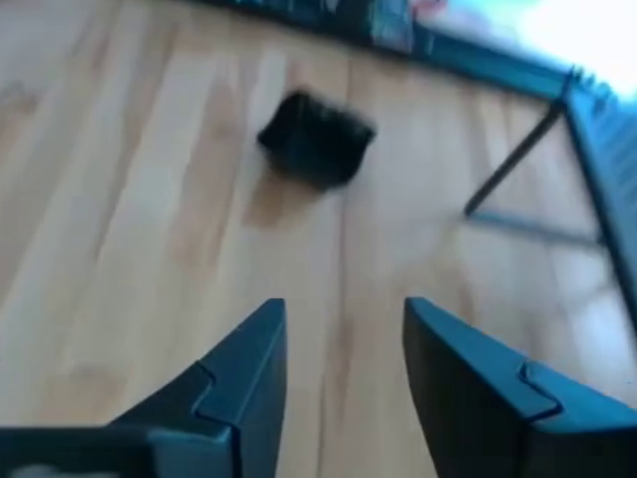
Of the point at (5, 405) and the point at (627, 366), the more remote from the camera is the point at (627, 366).
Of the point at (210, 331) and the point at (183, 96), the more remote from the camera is the point at (183, 96).
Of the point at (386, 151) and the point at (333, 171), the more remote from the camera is the point at (386, 151).
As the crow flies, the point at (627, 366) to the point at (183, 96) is 47.6 cm.
